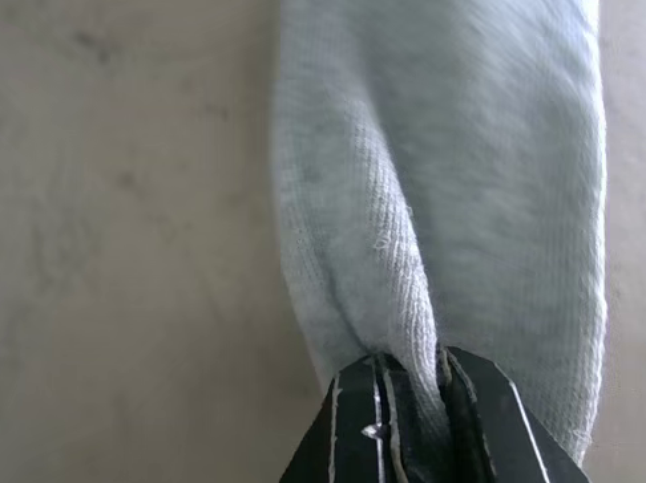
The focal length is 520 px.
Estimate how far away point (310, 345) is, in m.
0.10
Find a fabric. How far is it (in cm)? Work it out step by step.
Position in the image: (440, 126)
Edges: (279, 227), (602, 227)
Apparent span = 602 - 279 = 323 px
True span: about 6.5 cm
Depth = focal length * true span / apparent span = 520 * 6.5 / 323 = 10.5 cm
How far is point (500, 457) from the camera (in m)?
0.06
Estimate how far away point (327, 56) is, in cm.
10.6
